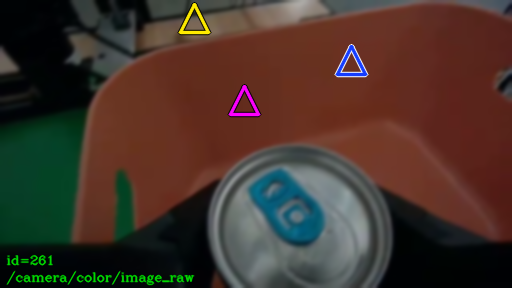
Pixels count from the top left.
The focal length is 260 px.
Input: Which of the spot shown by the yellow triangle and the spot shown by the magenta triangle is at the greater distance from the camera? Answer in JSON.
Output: {"estimate": "spot shown by the yellow triangle"}
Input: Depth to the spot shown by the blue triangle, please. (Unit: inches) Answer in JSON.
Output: {"estimate_in": 8.0}
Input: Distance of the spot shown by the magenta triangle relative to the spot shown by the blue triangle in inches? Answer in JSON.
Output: {"estimate_in": 3.5}
